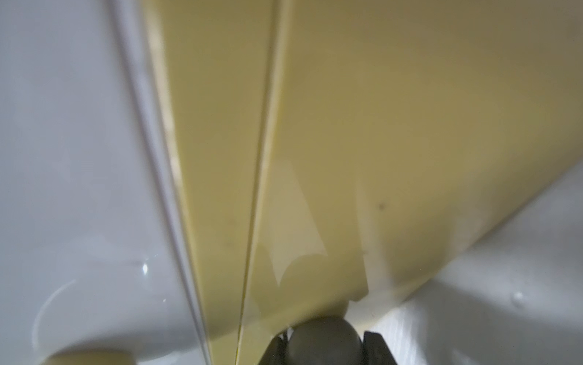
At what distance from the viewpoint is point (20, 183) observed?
3.7 centimetres

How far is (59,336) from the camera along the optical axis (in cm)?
6.7

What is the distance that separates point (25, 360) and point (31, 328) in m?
0.025

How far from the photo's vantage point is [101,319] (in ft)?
0.214

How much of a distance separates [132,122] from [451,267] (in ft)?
0.298

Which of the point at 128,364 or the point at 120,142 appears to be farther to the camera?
the point at 128,364

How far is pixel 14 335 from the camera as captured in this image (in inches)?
2.44

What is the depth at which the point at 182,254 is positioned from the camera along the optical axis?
52 millimetres

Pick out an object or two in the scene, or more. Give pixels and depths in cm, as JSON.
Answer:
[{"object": "dark round knob", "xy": [323, 358], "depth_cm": 7.5}]

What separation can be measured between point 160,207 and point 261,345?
3.45 inches

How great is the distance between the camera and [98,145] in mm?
36

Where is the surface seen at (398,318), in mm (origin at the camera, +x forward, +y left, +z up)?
(99, -45, -53)

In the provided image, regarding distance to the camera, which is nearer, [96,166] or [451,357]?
[96,166]

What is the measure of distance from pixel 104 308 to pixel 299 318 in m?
0.060

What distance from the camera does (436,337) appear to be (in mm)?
79

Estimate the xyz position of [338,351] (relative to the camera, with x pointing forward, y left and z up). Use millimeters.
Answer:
(77, -15, -51)

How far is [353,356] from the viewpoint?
7.7cm
